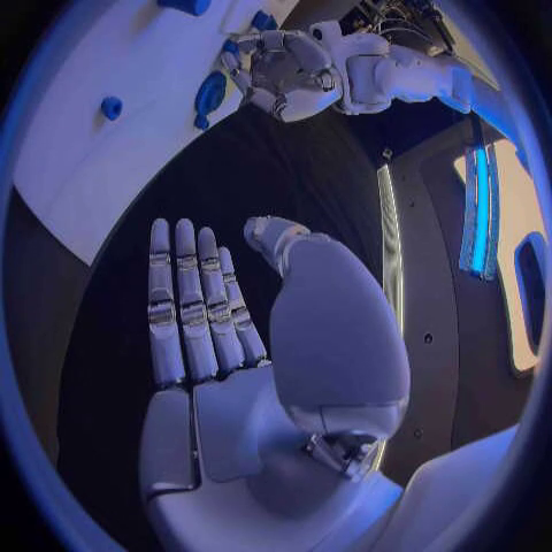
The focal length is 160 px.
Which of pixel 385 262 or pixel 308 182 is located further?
pixel 385 262

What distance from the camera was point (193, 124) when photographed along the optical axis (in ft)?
0.615

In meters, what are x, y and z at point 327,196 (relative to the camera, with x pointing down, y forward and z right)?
(-0.472, 1.055, 0.404)

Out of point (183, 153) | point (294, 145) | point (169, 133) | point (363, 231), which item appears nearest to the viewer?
point (169, 133)

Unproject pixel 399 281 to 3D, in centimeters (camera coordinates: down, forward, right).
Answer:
(5.5, 155.7, 158.2)

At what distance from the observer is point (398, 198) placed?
187.3 cm

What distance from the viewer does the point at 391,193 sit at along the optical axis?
6.623ft

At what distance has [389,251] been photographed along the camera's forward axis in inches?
71.74

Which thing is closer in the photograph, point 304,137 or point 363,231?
point 304,137

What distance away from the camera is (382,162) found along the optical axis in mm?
2308

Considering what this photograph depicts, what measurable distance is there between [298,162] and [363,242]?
997mm

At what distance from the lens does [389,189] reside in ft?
6.810

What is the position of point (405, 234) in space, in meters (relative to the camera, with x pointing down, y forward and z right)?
(-0.456, 1.639, 1.813)

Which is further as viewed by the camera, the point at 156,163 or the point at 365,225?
the point at 365,225

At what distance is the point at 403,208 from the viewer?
1758 millimetres

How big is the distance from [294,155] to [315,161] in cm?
24.2

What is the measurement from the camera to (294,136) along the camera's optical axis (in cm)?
90.1

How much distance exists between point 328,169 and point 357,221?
1.705 ft

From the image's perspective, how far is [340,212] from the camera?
1.163 metres

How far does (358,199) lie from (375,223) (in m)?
0.574

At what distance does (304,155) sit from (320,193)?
242 millimetres

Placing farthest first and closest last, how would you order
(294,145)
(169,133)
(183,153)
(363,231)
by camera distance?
1. (363,231)
2. (294,145)
3. (183,153)
4. (169,133)

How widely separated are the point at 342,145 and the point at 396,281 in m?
1.466
